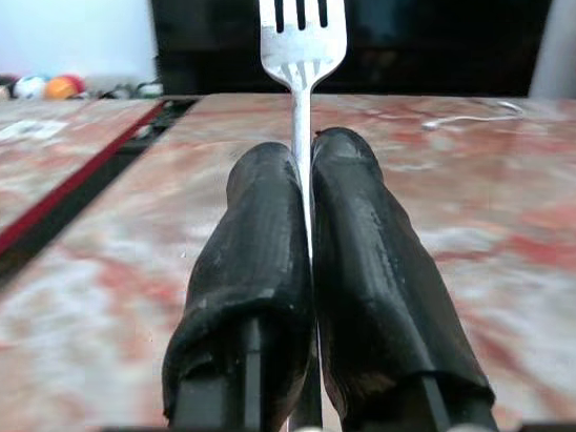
pixel 56,75 depth (from camera) - 46.1 inches.
sensor-to-fork seen at 304,49 distance - 4.3 inches.
range to pixel 226,220 - 2.8 inches.
foreground pick, pixel 434,38 vs pixel 523,168 - Pixel 523,168.
